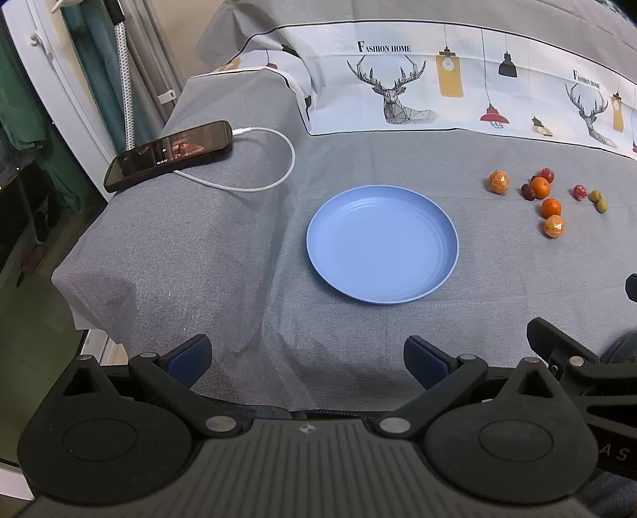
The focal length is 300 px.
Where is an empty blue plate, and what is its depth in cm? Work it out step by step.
Location: (382, 243)
Edges: (305, 244), (459, 244)
Span in the image = 459 - 305 = 154 px
Actual span: about 20.6 cm
Distance = focal length * actual span / span in the image = 300 * 20.6 / 154 = 40.1 cm
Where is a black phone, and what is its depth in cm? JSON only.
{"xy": [169, 155], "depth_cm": 30.6}
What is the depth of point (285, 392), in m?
0.320
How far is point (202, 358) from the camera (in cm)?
13.0
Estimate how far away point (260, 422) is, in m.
0.060
